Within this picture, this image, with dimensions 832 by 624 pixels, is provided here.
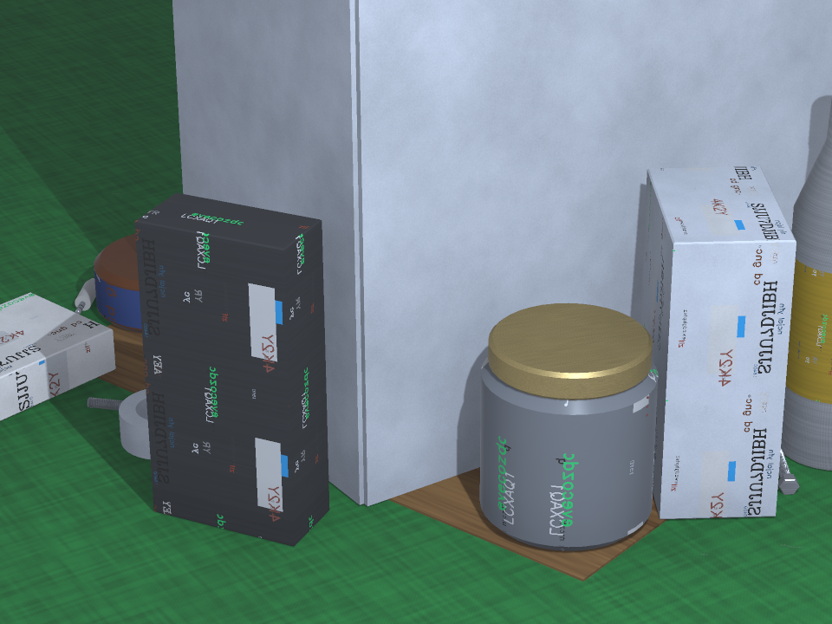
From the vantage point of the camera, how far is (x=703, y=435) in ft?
3.663

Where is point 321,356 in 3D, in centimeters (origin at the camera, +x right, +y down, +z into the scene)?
(-4.7, 2.2, 110.7)

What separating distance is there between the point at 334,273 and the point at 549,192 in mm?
122

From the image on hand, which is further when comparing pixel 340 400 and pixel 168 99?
pixel 168 99

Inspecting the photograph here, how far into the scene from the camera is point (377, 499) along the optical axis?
115.4cm

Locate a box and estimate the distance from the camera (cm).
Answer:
(717, 338), 109.3 cm

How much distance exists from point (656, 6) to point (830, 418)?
0.236 meters

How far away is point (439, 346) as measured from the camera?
3.738 feet

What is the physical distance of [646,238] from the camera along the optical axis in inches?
45.75

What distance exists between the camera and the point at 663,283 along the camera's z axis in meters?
1.106

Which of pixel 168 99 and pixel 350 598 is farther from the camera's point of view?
pixel 168 99

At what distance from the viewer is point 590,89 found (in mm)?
1134

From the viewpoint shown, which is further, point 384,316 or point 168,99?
point 168,99

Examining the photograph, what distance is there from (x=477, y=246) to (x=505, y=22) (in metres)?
0.118

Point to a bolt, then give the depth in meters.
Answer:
(786, 477), 1.160 meters

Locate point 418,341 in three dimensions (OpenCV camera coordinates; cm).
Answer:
(0.1, 1.5, 113.0)

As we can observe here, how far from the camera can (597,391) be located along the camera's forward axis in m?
1.071

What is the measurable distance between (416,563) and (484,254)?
16.2cm

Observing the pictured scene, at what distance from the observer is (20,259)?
4.712ft
